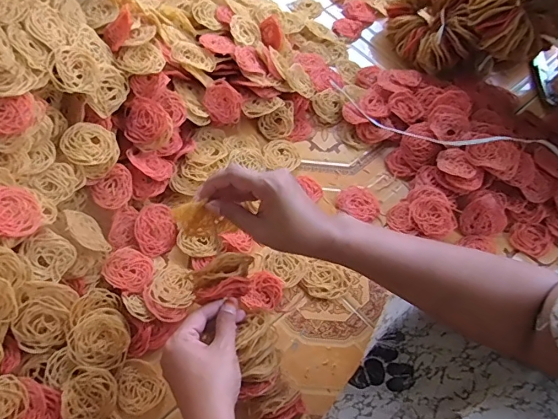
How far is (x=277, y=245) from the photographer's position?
42.5 cm

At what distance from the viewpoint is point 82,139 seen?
1.790 feet

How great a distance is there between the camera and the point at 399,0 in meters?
0.809

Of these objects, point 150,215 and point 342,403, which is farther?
point 150,215

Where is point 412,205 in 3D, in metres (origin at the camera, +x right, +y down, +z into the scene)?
(0.190, -0.005, 0.630)

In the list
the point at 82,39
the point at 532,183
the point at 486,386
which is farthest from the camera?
the point at 532,183

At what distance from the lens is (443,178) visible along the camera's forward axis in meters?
0.648

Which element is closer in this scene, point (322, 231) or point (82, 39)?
point (322, 231)

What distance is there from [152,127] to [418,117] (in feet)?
1.365

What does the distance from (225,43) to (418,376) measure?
21.16 inches

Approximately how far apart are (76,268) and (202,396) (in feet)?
0.784

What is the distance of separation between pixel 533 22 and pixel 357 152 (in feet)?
1.084

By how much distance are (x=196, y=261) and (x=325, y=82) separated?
0.372m

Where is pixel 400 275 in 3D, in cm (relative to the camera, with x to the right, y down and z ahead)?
(11.7, 6.4, 42.5)

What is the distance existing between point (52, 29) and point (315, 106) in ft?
1.280

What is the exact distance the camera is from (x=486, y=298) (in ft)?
1.330

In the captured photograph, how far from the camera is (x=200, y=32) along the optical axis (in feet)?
2.288

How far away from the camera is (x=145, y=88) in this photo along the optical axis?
0.599m

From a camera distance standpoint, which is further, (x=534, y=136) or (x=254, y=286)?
(x=534, y=136)

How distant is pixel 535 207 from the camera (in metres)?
0.660

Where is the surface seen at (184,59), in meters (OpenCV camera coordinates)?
(-0.139, -0.219, 0.640)

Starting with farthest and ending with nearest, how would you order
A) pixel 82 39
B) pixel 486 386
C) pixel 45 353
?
pixel 82 39 > pixel 45 353 > pixel 486 386

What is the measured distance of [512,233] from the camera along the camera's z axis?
644mm
